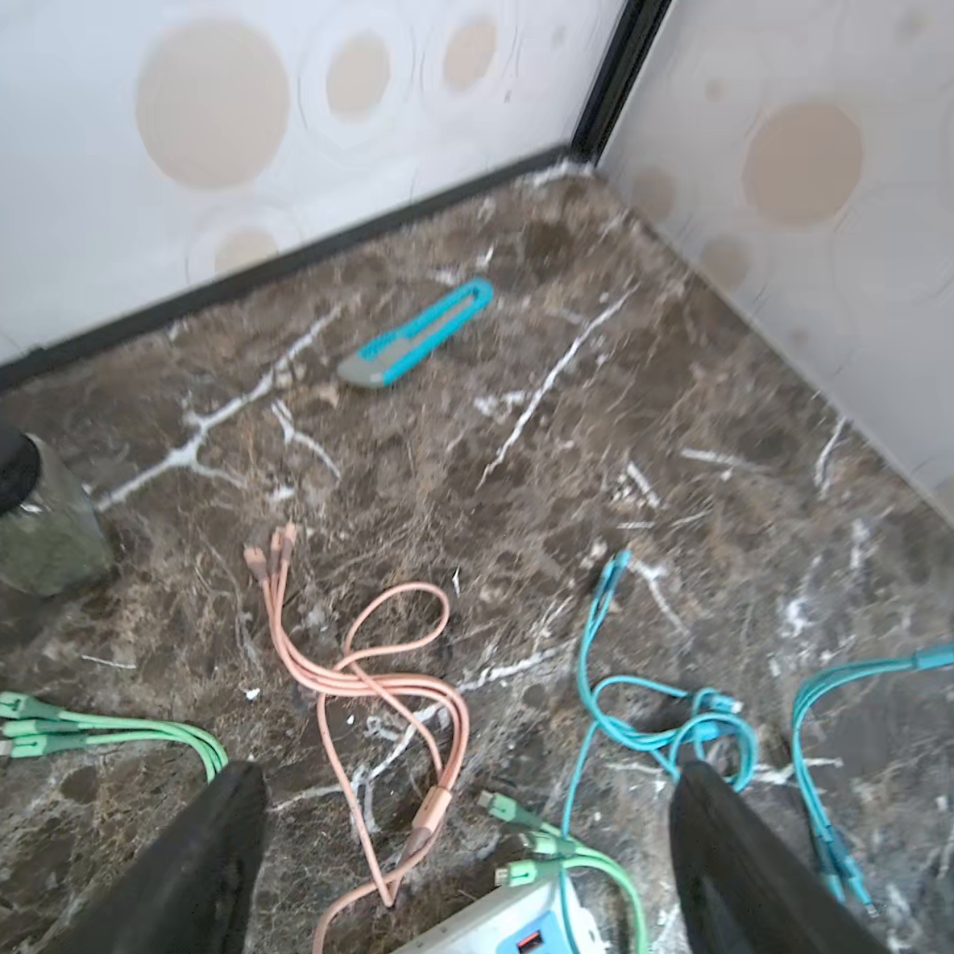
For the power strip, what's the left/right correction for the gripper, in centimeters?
2.2 centimeters to the right

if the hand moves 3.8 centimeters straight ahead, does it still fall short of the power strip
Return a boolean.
true

